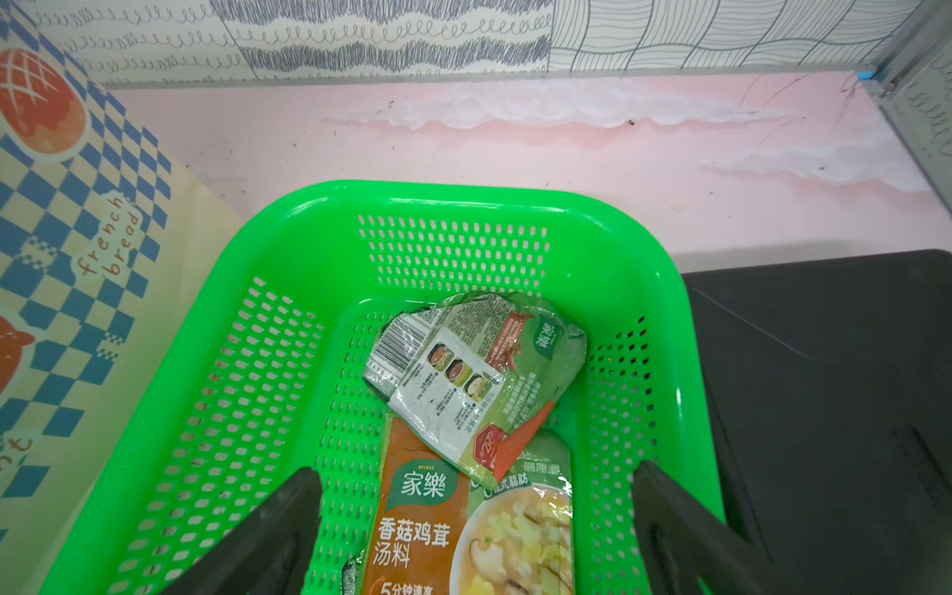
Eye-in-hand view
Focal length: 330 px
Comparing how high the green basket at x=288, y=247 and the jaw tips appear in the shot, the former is higher.
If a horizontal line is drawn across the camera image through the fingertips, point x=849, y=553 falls below it.
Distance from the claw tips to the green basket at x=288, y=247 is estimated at 19 centimetres.
